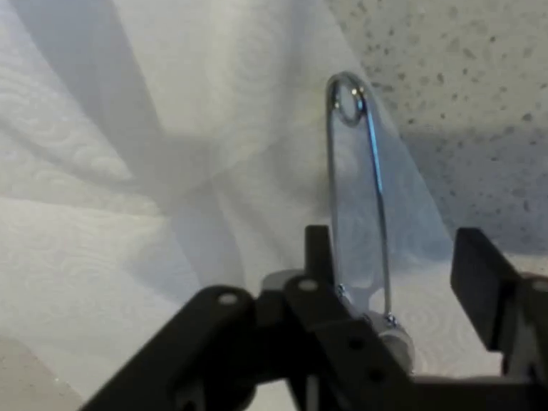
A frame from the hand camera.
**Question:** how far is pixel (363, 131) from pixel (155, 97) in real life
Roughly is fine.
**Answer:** 7 cm

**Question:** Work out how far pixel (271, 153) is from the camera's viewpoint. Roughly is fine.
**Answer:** 19 cm

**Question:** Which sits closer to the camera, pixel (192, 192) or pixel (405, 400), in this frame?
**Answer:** pixel (405, 400)

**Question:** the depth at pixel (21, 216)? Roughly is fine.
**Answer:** 19 cm

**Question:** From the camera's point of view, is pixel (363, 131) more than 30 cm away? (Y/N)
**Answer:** N

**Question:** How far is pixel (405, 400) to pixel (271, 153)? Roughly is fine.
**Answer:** 12 cm

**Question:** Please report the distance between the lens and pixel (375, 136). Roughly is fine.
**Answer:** 17 cm

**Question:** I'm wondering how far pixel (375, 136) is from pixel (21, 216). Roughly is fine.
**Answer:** 13 cm

